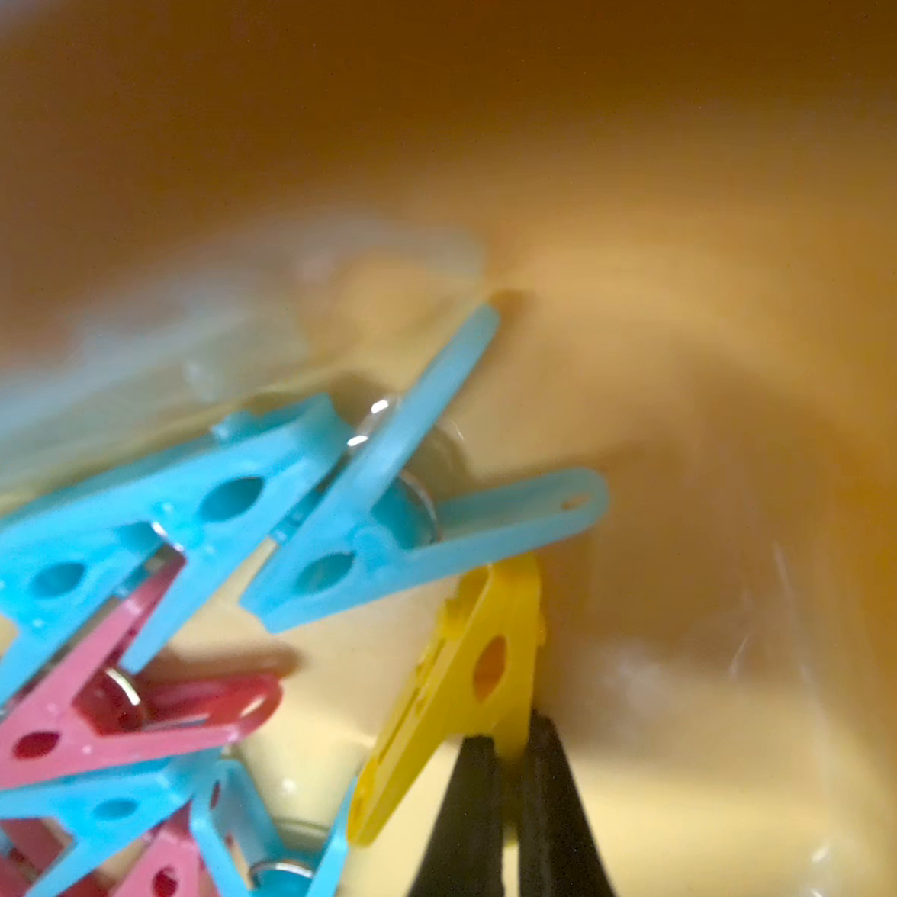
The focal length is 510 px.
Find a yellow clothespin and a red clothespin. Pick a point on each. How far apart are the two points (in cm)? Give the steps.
Yellow clothespin: at (470, 688), depth ≈ 7.9 cm
Red clothespin: at (93, 719), depth ≈ 8.8 cm
Difference across the image ≈ 6.6 cm
Depth difference = 8.8 - 7.9 = 0.9 cm
Total distance = √(difference across the image² + depth difference²) = √(6.6² + 0.9²) = 6.7 cm
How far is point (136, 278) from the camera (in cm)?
7.4
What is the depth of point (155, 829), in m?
0.098
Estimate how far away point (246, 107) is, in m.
0.066
